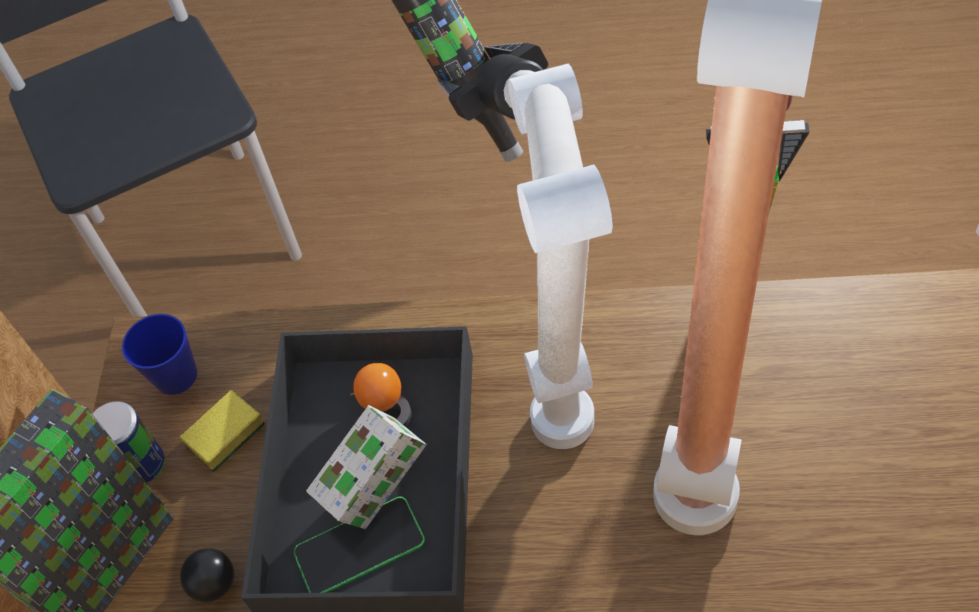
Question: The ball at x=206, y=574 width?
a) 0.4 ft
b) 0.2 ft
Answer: b)

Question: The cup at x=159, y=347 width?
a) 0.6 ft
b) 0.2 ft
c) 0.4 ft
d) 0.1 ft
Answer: c)

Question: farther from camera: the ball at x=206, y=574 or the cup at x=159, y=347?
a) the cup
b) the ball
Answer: a)

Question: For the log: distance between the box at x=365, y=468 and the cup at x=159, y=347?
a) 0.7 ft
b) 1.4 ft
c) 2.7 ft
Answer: b)

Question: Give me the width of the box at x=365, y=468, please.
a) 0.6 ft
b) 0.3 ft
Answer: b)

